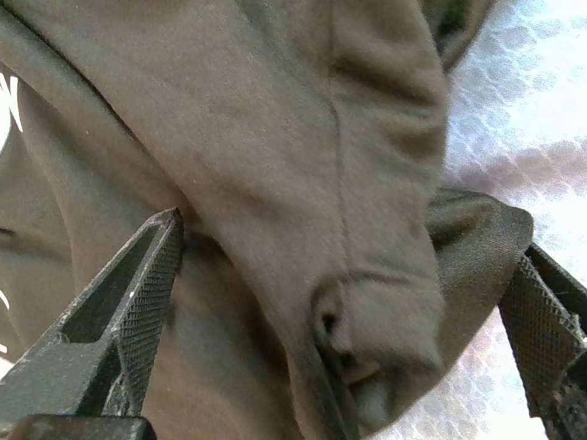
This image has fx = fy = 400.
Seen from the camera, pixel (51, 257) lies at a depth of 13.0 centimetres.
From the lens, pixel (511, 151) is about 12.8 centimetres away.
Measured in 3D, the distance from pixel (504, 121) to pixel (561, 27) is 3.2 centimetres.
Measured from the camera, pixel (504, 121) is 12.8 centimetres away.
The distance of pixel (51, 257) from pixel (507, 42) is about 16.5 centimetres.
